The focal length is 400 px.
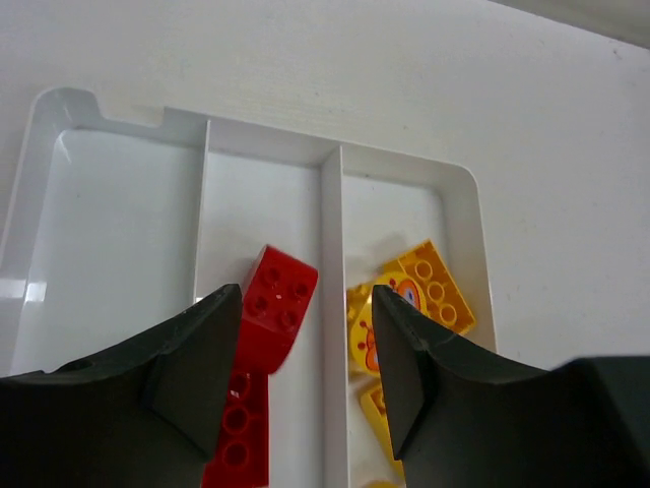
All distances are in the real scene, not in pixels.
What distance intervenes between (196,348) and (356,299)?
13.9 centimetres

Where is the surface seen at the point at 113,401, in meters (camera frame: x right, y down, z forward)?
(-0.033, 0.023, 0.061)

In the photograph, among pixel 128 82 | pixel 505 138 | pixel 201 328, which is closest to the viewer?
pixel 201 328

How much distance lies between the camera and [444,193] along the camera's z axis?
0.30m

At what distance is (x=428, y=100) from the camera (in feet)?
1.09

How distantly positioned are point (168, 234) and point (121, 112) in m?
0.08

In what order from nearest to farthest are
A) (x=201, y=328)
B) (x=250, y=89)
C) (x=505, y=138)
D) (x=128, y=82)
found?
(x=201, y=328), (x=128, y=82), (x=250, y=89), (x=505, y=138)

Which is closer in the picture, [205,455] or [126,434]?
[126,434]

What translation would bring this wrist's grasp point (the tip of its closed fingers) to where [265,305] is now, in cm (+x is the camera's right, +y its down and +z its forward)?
(-2.4, 1.1, 4.2)

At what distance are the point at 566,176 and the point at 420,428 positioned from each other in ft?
1.24

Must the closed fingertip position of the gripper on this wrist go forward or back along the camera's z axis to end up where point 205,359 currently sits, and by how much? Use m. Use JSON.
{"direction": "back", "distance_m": 0.043}

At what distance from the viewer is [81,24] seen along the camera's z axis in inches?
9.39

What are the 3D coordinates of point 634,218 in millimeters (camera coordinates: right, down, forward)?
(315, -32, 403)

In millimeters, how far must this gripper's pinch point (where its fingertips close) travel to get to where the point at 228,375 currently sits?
41

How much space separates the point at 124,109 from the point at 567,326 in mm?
365

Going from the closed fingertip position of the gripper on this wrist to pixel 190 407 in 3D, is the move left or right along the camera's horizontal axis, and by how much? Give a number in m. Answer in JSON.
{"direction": "left", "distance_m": 0.027}

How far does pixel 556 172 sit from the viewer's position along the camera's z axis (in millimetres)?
373

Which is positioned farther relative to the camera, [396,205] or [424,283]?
[396,205]

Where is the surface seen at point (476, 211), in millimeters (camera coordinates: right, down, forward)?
(102, -26, 271)

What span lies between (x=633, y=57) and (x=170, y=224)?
0.58 m

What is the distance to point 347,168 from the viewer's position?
0.27 metres

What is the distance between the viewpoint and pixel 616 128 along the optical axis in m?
0.43

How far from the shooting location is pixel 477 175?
0.33 meters

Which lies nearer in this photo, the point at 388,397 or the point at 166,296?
the point at 388,397

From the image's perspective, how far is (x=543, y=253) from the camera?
13.34 inches

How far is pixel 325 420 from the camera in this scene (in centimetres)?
22.7

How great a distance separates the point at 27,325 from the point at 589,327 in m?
0.40
